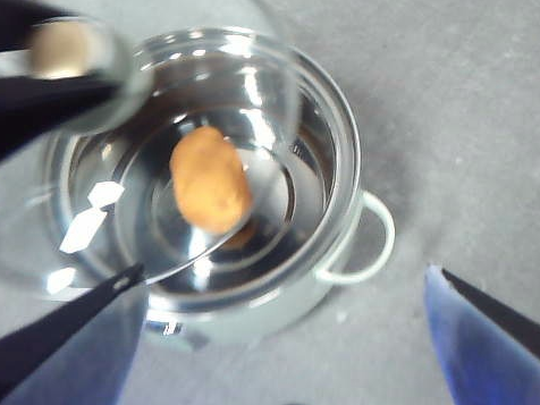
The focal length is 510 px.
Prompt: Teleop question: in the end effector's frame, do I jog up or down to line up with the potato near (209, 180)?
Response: down

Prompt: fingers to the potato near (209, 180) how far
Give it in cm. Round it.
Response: approx. 28 cm

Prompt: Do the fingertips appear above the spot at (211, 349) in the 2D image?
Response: yes

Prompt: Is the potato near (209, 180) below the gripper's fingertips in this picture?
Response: no

